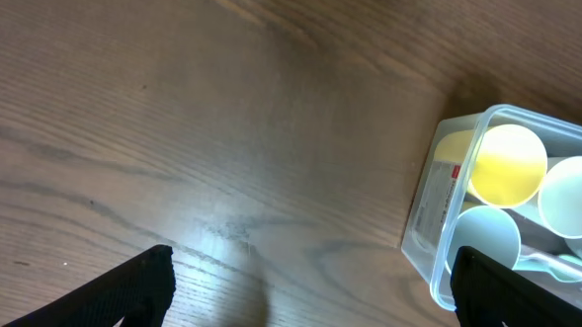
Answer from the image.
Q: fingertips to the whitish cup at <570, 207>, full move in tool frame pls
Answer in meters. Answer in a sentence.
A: Go 0.245 m to the right, 0.108 m down and 0.173 m forward.
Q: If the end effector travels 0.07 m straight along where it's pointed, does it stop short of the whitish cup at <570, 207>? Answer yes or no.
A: Yes.
